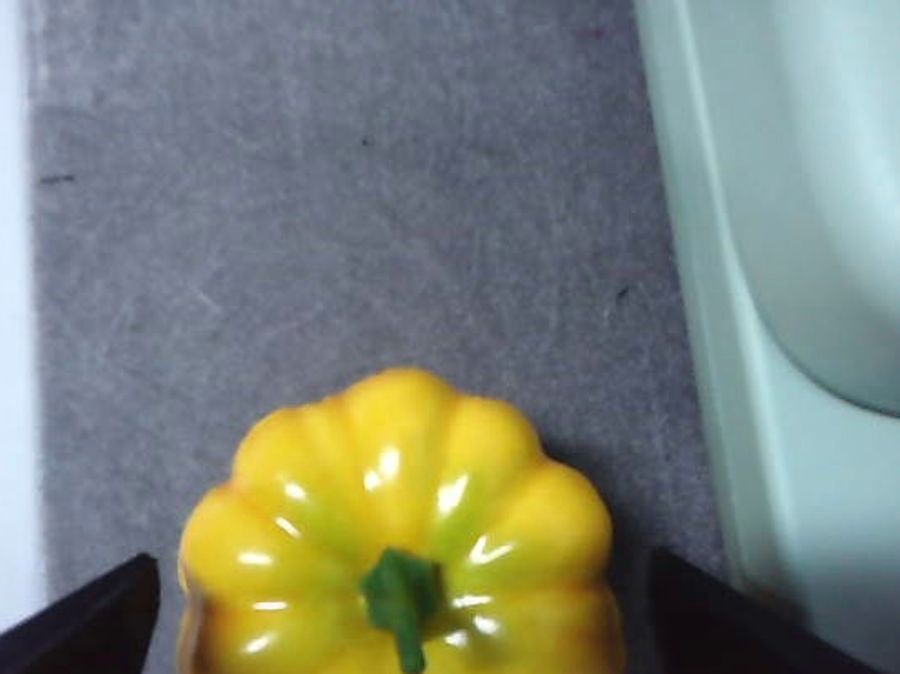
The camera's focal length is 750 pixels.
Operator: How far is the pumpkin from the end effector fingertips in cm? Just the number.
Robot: 1.0
